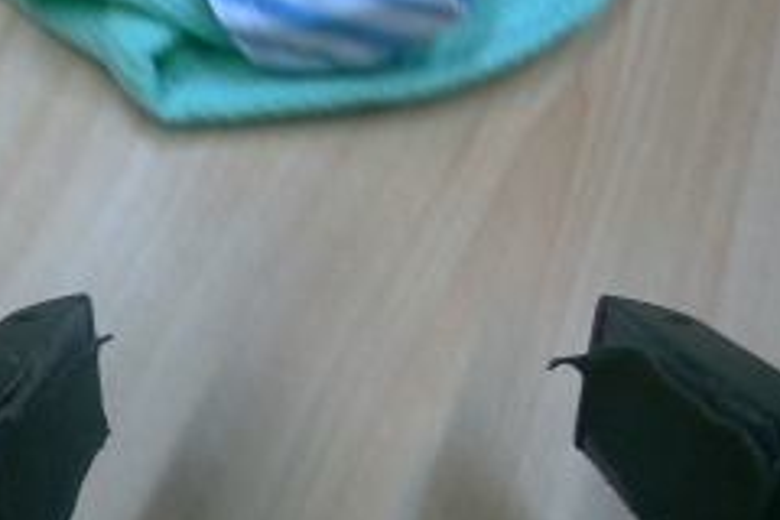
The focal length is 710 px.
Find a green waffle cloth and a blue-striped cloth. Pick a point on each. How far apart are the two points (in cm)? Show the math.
Green waffle cloth: at (128, 8), depth: about 14.6 cm
Blue-striped cloth: at (320, 17), depth: about 13.5 cm
Gap in the image plane: about 4.0 cm
Depth gap = 14.6 - 13.5 = 1.1 cm
Total distance = sqrt(gap in the image plane^2 + depth gap^2) = sqrt(4.0^2 + 1.1^2) = 4.1 cm
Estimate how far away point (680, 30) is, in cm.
16.6
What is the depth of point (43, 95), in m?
0.153
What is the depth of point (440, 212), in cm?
14.2
